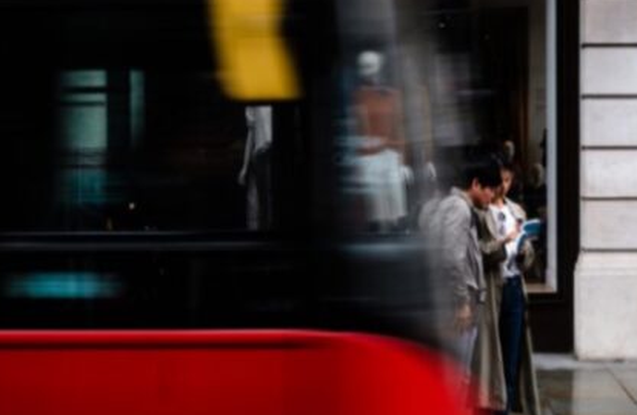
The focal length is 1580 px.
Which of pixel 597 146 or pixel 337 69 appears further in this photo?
pixel 597 146

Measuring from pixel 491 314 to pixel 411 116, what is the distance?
525 centimetres

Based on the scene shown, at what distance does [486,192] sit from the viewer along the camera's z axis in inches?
386

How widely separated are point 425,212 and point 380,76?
478 mm

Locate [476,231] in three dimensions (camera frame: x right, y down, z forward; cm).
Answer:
(98, 15, 977)

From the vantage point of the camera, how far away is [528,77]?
626 inches

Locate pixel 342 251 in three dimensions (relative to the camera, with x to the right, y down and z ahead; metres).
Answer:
(0.07, 0.13, 4.73)

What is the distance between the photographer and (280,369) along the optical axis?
4.71m

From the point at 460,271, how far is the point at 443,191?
144 inches

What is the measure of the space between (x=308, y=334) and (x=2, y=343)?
91cm

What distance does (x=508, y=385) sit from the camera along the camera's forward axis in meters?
10.5

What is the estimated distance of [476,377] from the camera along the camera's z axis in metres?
9.94

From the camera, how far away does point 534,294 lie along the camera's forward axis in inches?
609

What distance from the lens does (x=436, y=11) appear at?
16.4 ft

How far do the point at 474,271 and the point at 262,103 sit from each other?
4.88 m

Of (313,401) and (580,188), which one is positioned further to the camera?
(580,188)

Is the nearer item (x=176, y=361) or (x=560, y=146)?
(x=176, y=361)

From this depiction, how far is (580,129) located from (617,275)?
1.46m

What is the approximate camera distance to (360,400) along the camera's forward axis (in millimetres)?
4687

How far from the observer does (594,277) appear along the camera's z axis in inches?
585

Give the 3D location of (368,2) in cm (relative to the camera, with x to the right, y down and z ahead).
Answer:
(15, -61, 469)
